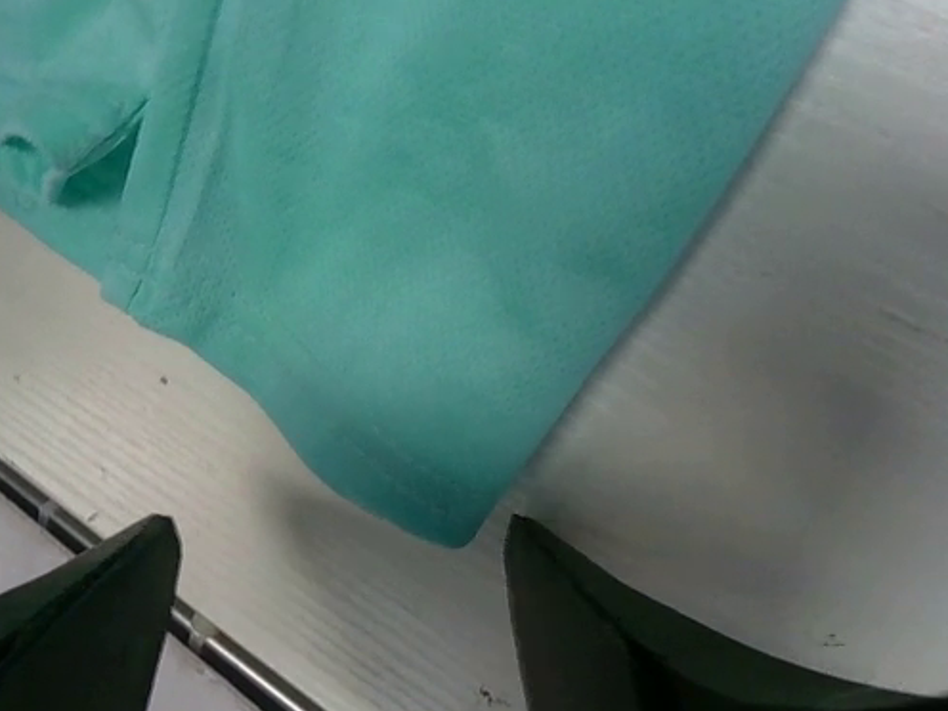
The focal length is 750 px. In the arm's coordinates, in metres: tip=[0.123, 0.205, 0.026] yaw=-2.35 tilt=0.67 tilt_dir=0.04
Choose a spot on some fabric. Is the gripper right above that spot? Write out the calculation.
Fabric: pixel (400, 197)
Where the gripper would land: (372, 506)
Offset right in the image ≈ 0.003 m
Offset up in the image ≈ 0.062 m
Image right, in the arm's axes = (cos(yaw), sin(yaw)) = (cos(-2.35), sin(-2.35)) = (-0.703, -0.711)
Image up, in the arm's axes = (-sin(yaw), cos(yaw)) = (0.711, -0.703)
Move = offset right · image right + offset up · image up = 0.003 · (-0.703, -0.711) + 0.062 · (0.711, -0.703) = (0.042, -0.046) m
Goal = tip + move = (0.123, 0.205) + (0.042, -0.046) = (0.165, 0.159) m
Length of the move = √(0.042² + (-0.046)²) = 0.062 m
Lined up (within 0.02 m)? 0.062 ≥ 0.02, so no
